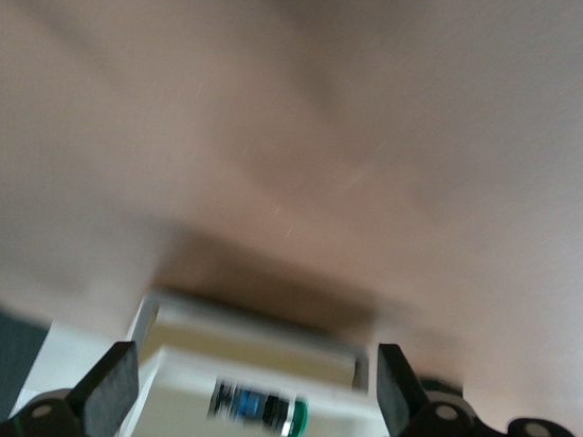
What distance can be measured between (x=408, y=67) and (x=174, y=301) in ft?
1.202

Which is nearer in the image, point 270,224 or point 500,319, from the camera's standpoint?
point 270,224

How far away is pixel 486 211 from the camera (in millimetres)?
224

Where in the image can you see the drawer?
(184, 419)

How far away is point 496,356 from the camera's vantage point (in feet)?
1.451

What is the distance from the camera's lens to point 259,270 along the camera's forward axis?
34.7 cm

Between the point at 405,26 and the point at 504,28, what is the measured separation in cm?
3.2

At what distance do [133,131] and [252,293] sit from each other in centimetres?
22.7

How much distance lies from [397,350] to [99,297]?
1.510ft

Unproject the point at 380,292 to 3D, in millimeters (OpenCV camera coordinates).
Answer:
(74, 62, 345)

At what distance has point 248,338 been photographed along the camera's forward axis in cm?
46.4

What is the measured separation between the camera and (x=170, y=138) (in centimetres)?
21.2

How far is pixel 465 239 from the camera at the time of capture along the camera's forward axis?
0.828 feet

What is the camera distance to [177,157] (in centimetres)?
22.6

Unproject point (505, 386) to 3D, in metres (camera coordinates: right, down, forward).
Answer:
(0.281, 0.221, 0.545)

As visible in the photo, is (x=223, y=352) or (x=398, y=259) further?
(x=223, y=352)

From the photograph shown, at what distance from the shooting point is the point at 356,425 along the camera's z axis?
499mm

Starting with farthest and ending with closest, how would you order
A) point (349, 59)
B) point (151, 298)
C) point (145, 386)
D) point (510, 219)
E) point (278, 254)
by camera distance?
point (151, 298)
point (145, 386)
point (278, 254)
point (510, 219)
point (349, 59)

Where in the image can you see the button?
(258, 411)
